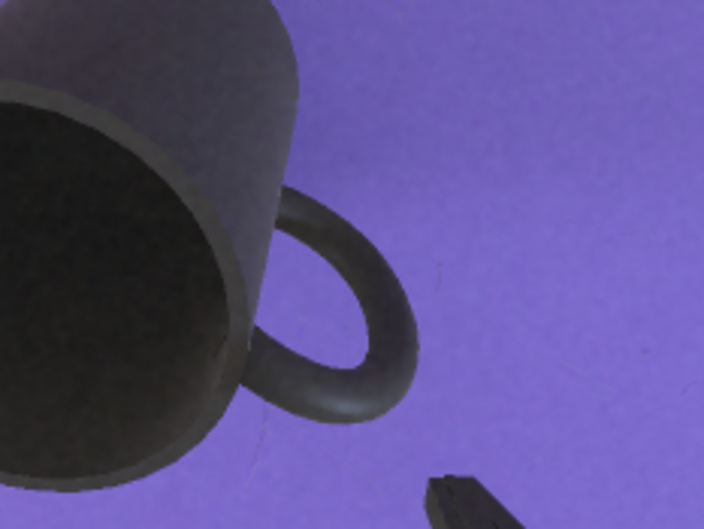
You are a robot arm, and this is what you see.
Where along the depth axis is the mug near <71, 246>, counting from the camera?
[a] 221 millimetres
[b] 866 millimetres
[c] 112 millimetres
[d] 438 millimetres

a

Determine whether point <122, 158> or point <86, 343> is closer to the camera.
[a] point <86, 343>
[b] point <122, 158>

a

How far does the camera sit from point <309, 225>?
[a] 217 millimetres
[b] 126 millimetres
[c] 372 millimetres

a

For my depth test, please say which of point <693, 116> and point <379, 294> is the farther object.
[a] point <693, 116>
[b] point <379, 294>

a

